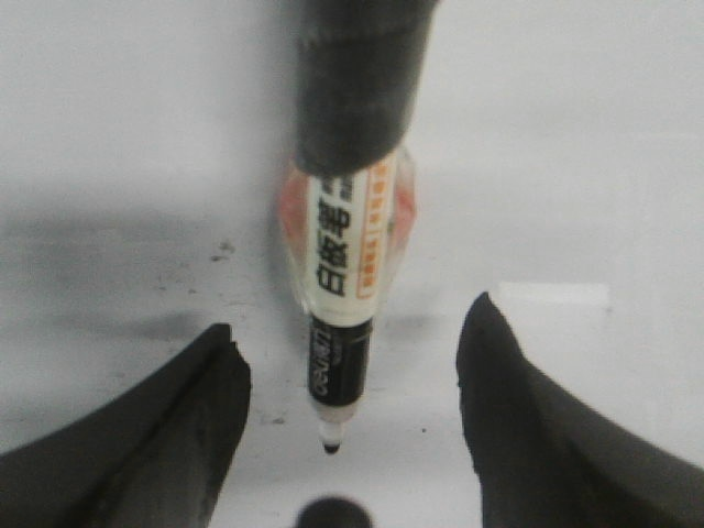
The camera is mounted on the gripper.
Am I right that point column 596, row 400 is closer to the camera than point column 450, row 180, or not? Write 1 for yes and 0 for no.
0
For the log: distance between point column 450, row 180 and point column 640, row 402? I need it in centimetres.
10.3 cm
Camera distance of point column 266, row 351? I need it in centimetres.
15.6 cm
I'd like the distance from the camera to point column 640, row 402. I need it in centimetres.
16.8 cm
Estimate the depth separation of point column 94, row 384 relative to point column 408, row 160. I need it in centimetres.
4.8 cm
